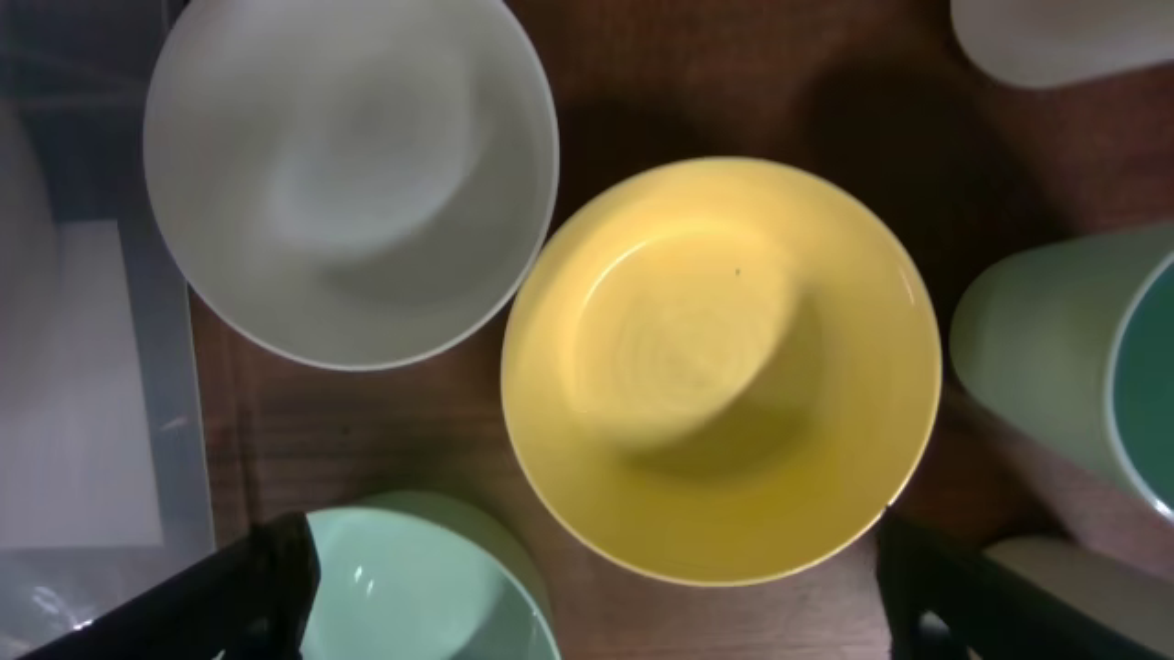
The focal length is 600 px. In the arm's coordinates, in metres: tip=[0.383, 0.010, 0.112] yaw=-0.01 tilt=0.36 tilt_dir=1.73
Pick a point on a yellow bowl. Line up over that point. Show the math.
Yellow bowl: at (723, 356)
Going straight down, the gripper lands at: (602, 400)
Error right in the image ~ 0.042 m
Error up in the image ~ 0.016 m
Image right, in the arm's axes = (cos(yaw), sin(yaw)) = (cos(-0.01), sin(-0.01)) = (1.000, -0.010)
Image up, in the arm's axes = (-sin(yaw), cos(yaw)) = (0.010, 1.000)
Move = error right * image right + error up * image up = 0.042 * (1.000, -0.010) + 0.016 * (0.010, 1.000) = (0.042, 0.016) m
Goal = tip + move = (0.383, 0.010) + (0.042, 0.016) = (0.425, 0.026) m
Distance to move = sqrt(0.042**2 + 0.016**2) = 0.045 m
Lined up before moving (within 0.02 m)? 0.045 >= 0.02, so no
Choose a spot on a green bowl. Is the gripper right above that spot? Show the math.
Green bowl: at (430, 587)
Going straight down, the gripper lands at: (602, 400)
Error right in the image ~ -0.064 m
Error up in the image ~ -0.074 m
Image right, in the arm's axes = (cos(yaw), sin(yaw)) = (cos(-0.01), sin(-0.01)) = (1.000, -0.010)
Image up, in the arm's axes = (-sin(yaw), cos(yaw)) = (0.010, 1.000)
Move = error right * image right + error up * image up = -0.064 * (1.000, -0.010) + (-0.074) * (0.010, 1.000) = (-0.065, -0.073) m
Goal = tip + move = (0.383, 0.010) + (-0.065, -0.073) = (0.318, -0.063) m
Distance to move = sqrt((-0.065)**2 + (-0.073)**2) = 0.098 m
Lined up (within 0.02 m)? 0.098 >= 0.02, so no
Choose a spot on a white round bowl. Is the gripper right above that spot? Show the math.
White round bowl: at (353, 131)
Going straight down, the gripper lands at: (602, 400)
Error right in the image ~ -0.090 m
Error up in the image ~ 0.094 m
Image right, in the arm's axes = (cos(yaw), sin(yaw)) = (cos(-0.01), sin(-0.01)) = (1.000, -0.010)
Image up, in the arm's axes = (-sin(yaw), cos(yaw)) = (0.010, 1.000)
Move = error right * image right + error up * image up = -0.090 * (1.000, -0.010) + 0.094 * (0.010, 1.000) = (-0.089, 0.095) m
Goal = tip + move = (0.383, 0.010) + (-0.089, 0.095) = (0.294, 0.105) m
Distance to move = sqrt((-0.089)**2 + 0.095**2) = 0.130 m
Lined up (within 0.02 m)? 0.130 >= 0.02, so no
